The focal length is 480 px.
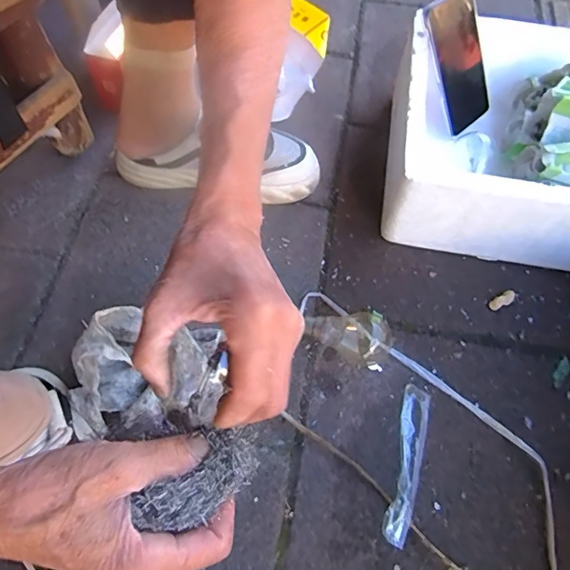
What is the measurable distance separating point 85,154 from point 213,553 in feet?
1.777

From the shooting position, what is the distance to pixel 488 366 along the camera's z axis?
0.524 m

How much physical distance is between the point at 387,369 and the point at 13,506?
380 mm

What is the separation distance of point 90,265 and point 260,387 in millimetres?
381

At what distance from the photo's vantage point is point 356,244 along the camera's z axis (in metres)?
0.582

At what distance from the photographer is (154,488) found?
0.238 metres

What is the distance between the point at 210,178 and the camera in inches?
11.47

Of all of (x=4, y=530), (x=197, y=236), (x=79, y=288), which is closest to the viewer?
(x=4, y=530)

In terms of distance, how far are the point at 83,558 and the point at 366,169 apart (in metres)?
0.544

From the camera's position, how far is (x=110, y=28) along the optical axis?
0.575 meters

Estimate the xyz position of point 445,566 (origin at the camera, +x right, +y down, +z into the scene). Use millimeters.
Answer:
(144, 252, 429)

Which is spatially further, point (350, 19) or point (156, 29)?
point (350, 19)

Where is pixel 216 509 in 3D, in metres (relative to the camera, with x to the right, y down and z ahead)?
(-0.037, 0.119, 0.256)

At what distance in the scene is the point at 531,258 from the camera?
56.5cm

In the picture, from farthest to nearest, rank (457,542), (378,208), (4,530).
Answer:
(378,208) > (457,542) > (4,530)

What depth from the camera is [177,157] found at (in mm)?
568

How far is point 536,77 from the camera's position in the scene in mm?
616

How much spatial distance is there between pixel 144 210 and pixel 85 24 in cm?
26.3

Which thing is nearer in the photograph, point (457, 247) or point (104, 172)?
point (457, 247)

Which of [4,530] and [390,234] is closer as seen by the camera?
[4,530]

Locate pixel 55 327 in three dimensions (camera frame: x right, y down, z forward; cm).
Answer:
(-25.0, 4.6, 52.2)

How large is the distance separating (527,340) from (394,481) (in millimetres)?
225

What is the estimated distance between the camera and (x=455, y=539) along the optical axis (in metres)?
0.445
